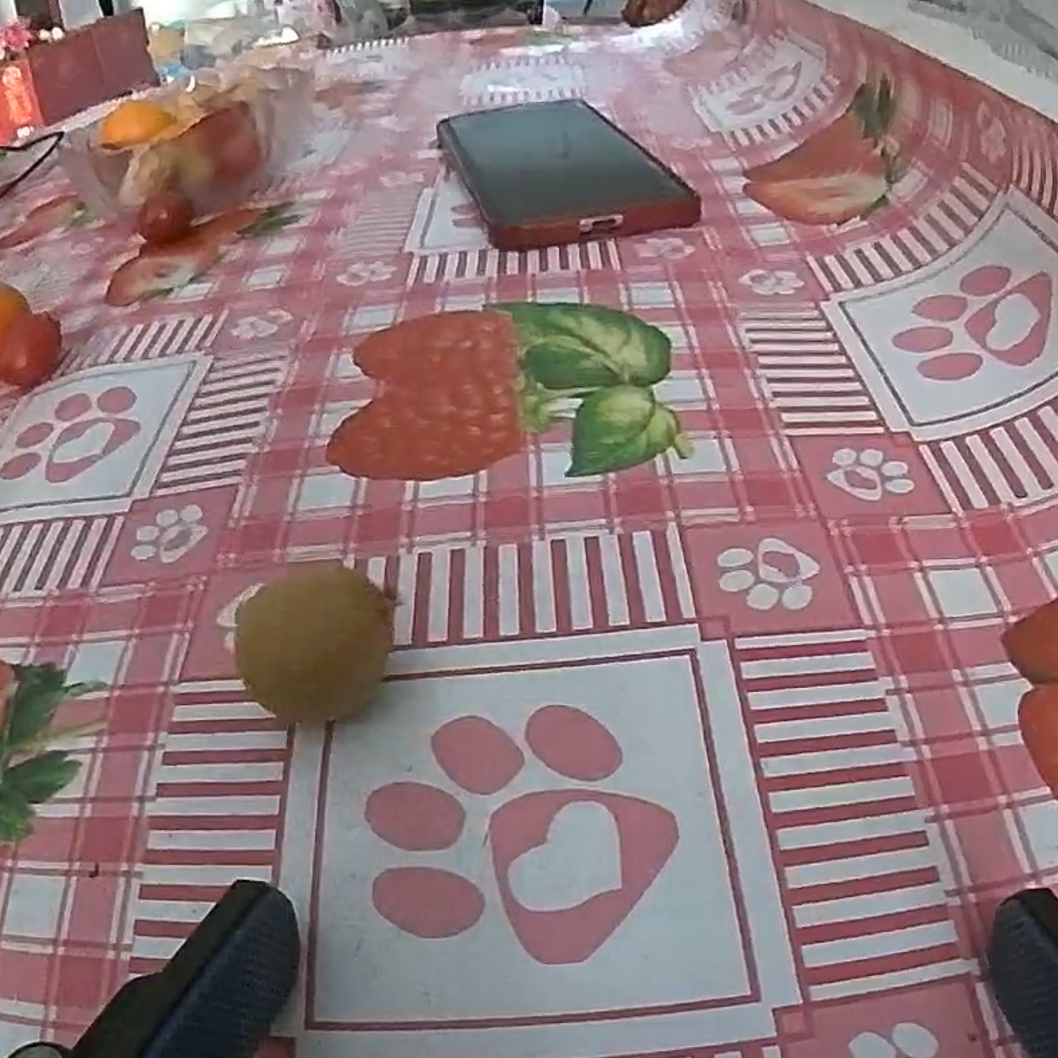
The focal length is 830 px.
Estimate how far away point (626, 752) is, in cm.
13.2
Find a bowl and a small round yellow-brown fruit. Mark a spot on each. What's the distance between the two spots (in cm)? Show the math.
Bowl: pixel (246, 129), depth ≈ 26.9 cm
Small round yellow-brown fruit: pixel (313, 630), depth ≈ 12.1 cm
Offset in the image plane ≈ 24.7 cm
Depth offset = 26.9 - 12.1 = 14.8 cm
Straight-line distance = √(offset in the image plane² + depth offset²) = √(24.7² + 14.8²) = 28.8 cm
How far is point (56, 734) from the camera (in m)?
0.130
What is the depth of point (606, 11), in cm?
210.8
